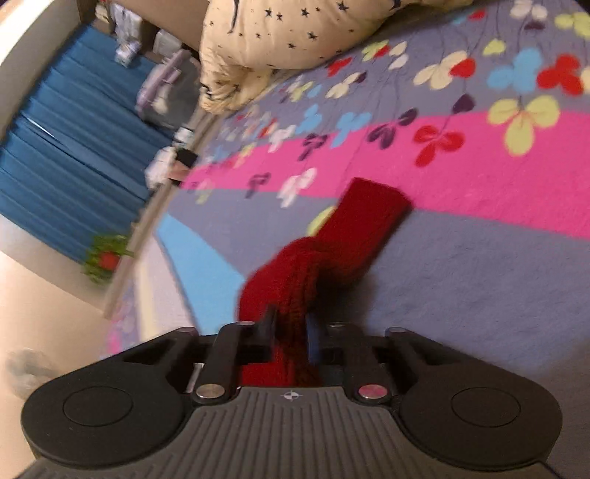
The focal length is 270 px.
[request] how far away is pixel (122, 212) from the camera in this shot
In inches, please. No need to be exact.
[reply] around 80 in
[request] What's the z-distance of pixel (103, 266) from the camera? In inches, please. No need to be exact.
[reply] around 65 in
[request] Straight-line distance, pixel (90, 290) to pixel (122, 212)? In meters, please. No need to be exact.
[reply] around 0.73 m
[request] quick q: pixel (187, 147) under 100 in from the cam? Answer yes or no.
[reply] yes
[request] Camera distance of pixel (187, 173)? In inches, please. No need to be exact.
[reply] around 64 in
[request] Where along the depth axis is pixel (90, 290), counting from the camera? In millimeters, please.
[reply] around 1666 mm
